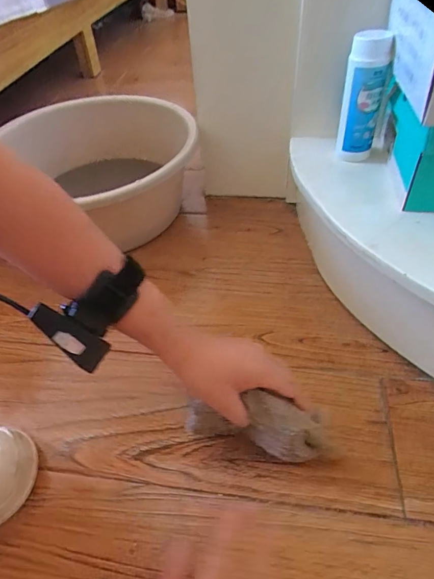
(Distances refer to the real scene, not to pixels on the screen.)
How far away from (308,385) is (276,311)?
0.386 ft

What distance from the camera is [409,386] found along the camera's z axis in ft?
1.459

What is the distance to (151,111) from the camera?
690 mm

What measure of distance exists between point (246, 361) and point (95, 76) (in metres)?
1.258

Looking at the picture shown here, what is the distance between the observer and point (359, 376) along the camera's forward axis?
0.456 meters

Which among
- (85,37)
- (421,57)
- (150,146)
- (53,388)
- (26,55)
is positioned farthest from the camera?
(85,37)

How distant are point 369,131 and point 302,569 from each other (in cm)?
51.7

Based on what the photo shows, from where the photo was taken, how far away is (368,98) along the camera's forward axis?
47.9 cm

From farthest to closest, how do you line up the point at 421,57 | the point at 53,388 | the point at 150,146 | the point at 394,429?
1. the point at 150,146
2. the point at 53,388
3. the point at 394,429
4. the point at 421,57

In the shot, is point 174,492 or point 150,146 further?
point 150,146

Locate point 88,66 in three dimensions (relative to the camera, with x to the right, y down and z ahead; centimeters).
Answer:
(-43.4, -75.1, 124.8)

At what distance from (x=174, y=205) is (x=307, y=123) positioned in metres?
0.411

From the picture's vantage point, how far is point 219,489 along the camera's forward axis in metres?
0.374

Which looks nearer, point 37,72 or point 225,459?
point 225,459

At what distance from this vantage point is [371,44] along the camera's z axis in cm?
45.2

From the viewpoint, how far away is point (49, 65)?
4.179 feet

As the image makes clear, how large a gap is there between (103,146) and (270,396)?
2.054 feet

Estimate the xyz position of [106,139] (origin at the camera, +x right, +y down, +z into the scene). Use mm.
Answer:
(-220, -299, 738)

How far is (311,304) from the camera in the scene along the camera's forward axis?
536 mm

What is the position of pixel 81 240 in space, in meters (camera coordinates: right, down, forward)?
(-0.103, -0.037, 0.280)

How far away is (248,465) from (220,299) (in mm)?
233

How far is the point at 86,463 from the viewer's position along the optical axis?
397 mm

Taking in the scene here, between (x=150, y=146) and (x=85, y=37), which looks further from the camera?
(x=85, y=37)
